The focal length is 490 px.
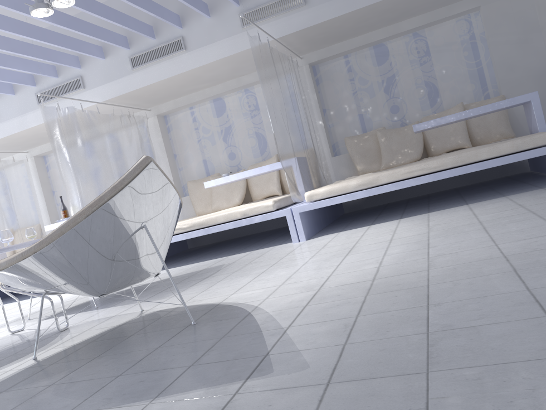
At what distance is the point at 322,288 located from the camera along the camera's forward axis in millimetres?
2190

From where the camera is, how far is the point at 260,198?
6232 millimetres

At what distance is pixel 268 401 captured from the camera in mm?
1148

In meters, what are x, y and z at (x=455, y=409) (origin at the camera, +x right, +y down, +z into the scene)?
(0.33, 0.37, 0.91)

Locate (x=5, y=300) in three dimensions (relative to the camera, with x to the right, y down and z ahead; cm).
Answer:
(-316, 113, 581)

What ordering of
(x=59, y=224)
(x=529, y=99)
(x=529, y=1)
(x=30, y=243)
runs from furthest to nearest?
(x=59, y=224) → (x=529, y=1) → (x=529, y=99) → (x=30, y=243)

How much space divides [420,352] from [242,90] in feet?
18.7

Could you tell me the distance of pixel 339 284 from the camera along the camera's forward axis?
2.19m

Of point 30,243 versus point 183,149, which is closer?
point 30,243

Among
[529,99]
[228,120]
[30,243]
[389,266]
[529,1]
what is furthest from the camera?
[228,120]

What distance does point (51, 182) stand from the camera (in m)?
7.63

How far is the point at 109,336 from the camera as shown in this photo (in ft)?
7.59

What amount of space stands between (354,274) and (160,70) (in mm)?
4075

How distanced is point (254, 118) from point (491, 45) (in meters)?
2.92

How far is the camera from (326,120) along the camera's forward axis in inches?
246

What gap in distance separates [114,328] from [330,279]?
1.10 meters

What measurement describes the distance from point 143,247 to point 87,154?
3.41m

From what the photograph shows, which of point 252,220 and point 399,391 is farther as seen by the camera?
point 252,220

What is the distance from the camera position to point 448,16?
18.1 feet

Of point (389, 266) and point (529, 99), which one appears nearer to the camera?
point (389, 266)

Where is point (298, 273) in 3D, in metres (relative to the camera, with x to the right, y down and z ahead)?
(0.14, 0.38, 2.73)

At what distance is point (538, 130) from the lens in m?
4.29

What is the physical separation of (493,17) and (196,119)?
383 centimetres
